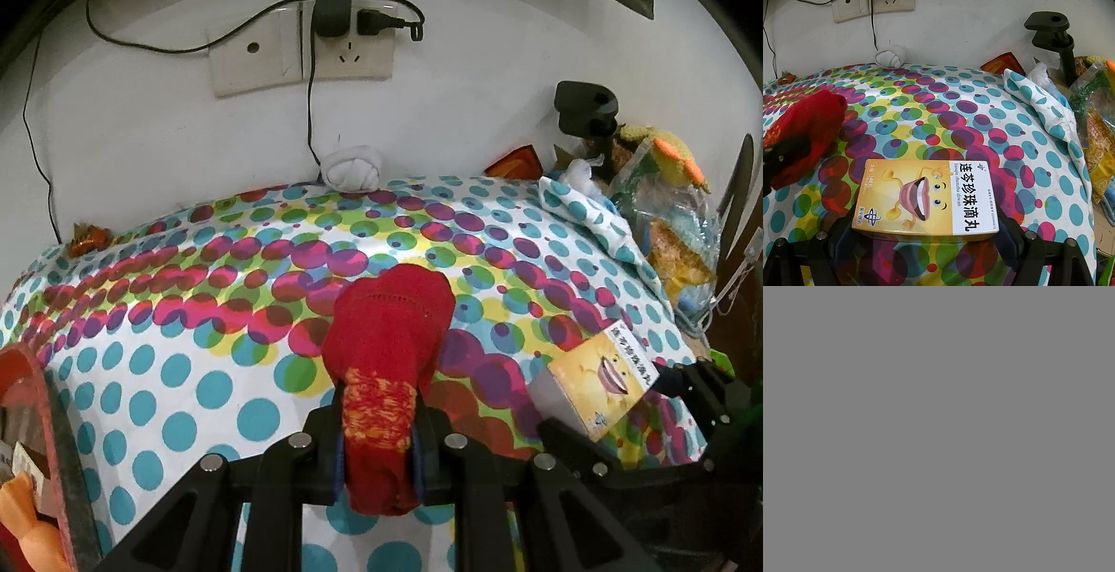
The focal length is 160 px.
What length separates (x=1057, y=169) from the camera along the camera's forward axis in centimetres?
14.8

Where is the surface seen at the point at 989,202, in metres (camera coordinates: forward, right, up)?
(0.090, 0.031, -0.035)

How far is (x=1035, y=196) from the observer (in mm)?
125

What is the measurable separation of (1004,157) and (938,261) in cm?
11.2

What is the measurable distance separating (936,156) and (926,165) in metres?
0.045

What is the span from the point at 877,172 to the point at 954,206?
54 mm

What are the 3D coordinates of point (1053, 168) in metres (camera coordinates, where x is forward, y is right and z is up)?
(0.148, 0.129, -0.025)

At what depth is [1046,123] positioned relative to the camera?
181mm

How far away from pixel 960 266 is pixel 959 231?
1.44 inches

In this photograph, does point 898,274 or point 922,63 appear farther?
point 922,63

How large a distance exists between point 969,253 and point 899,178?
7.1cm

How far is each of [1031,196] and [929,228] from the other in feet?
0.331

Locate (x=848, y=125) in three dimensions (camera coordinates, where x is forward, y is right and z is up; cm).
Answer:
(17.2, -10.6, 2.3)

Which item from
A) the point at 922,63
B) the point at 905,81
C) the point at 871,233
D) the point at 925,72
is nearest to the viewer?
the point at 871,233

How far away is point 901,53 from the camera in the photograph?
25.6cm

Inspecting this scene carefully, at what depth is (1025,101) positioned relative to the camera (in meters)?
0.224

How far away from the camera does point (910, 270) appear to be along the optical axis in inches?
3.25

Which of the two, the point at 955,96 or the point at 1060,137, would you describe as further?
the point at 955,96

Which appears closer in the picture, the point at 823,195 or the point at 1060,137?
the point at 823,195

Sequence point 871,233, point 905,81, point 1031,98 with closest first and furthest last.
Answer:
point 871,233 → point 1031,98 → point 905,81

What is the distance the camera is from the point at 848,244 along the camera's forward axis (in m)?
0.066

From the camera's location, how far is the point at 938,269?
0.085 m

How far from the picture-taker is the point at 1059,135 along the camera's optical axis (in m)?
0.165
